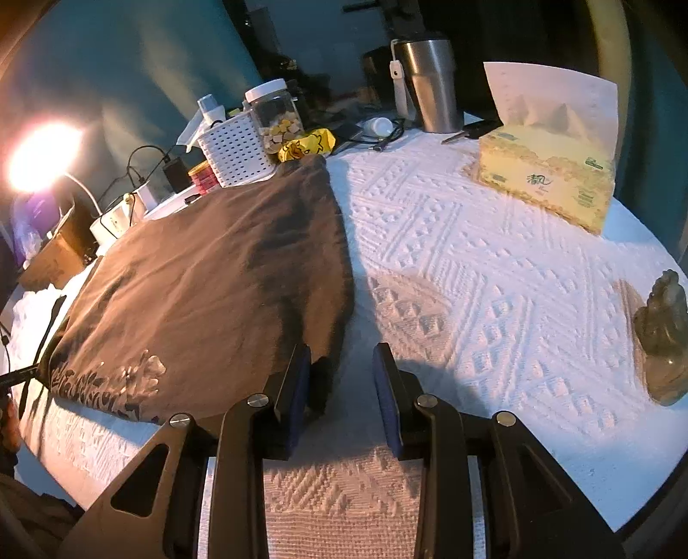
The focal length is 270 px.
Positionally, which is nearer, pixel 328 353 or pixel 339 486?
pixel 339 486

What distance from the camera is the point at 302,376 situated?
98 mm

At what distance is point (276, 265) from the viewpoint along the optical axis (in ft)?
0.618

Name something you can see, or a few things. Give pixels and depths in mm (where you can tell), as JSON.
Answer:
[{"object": "jar", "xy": [275, 116], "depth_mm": 333}, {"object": "small figurine", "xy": [662, 331]}, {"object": "steel tumbler", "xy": [430, 82], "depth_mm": 279}, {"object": "white basket", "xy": [234, 151], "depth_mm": 358}, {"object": "tissue box", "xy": [546, 172], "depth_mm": 141}]

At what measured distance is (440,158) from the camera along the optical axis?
27.0 cm

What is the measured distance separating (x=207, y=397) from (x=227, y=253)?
127 millimetres

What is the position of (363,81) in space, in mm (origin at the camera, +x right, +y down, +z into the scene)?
(58, -498, 517)

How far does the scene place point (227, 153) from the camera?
1.173ft

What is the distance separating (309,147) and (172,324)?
0.983 feet

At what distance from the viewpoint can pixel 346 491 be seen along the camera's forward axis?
8.8cm

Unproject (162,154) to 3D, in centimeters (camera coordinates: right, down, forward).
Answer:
(-35.9, -26.1, 40.2)

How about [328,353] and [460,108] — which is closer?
[328,353]

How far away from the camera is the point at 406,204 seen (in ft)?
0.721

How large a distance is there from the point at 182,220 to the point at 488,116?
480mm

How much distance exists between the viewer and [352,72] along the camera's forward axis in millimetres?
493

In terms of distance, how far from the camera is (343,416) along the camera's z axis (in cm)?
11.4

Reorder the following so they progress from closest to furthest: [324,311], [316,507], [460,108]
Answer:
1. [316,507]
2. [324,311]
3. [460,108]

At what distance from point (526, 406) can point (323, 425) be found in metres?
0.096
